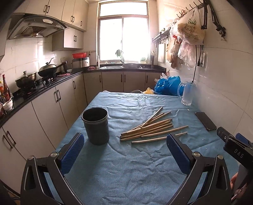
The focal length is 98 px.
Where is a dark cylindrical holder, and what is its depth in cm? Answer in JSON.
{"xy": [96, 126], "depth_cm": 25.3}
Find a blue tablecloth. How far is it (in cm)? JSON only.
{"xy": [126, 165], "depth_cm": 22.9}
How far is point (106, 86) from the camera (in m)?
1.650
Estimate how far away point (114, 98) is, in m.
0.609
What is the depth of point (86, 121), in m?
0.246
